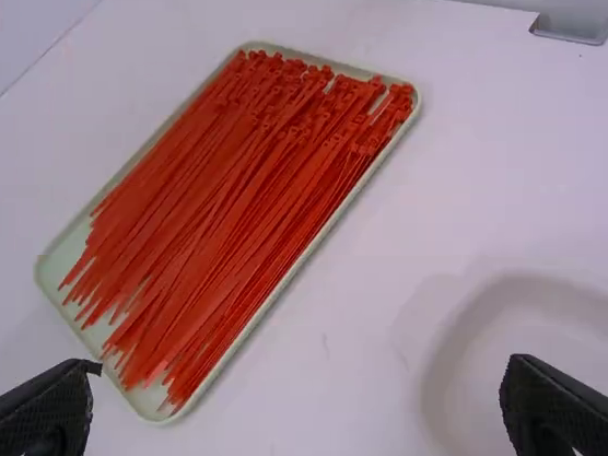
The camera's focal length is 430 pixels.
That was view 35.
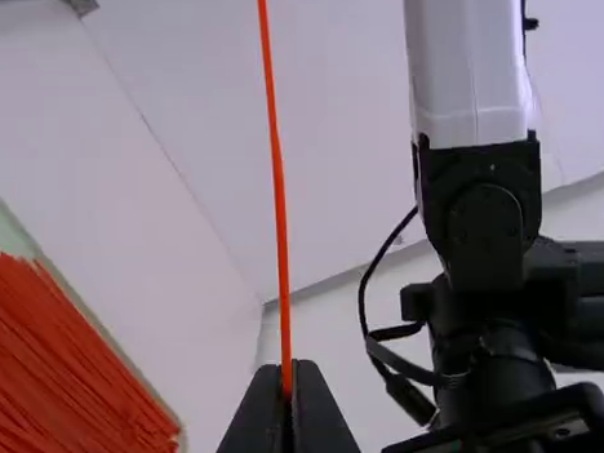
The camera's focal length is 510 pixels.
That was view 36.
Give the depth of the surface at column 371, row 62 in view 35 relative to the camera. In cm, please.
The range from the camera to the surface at column 371, row 62 in view 35 is 45.6cm.

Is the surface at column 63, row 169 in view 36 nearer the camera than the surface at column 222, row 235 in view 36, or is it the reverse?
In the depth comparison of the surface at column 63, row 169 in view 36 and the surface at column 222, row 235 in view 36, the closer one is the surface at column 63, row 169 in view 36.

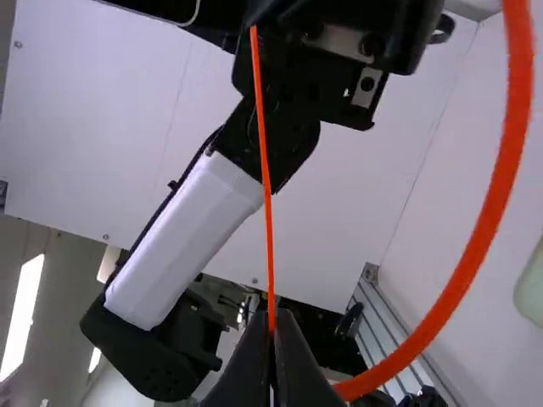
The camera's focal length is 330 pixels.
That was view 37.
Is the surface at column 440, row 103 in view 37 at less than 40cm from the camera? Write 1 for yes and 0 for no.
0

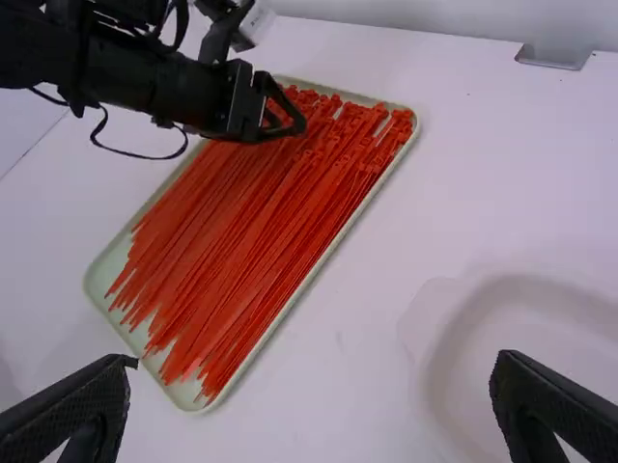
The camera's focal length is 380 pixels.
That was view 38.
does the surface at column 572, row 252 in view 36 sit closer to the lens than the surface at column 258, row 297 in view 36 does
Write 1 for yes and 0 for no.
1

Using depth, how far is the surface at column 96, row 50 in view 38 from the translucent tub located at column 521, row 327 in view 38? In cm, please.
A straight line from the surface at column 96, row 50 in view 38 to the translucent tub located at column 521, row 327 in view 38 would be 36.6cm long.

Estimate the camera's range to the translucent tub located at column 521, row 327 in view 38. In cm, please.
Measured from the camera, the translucent tub located at column 521, row 327 in view 38 is 27.4cm away.

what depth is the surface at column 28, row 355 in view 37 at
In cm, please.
From where the picture was taken, the surface at column 28, row 355 in view 37 is about 267.2cm away.

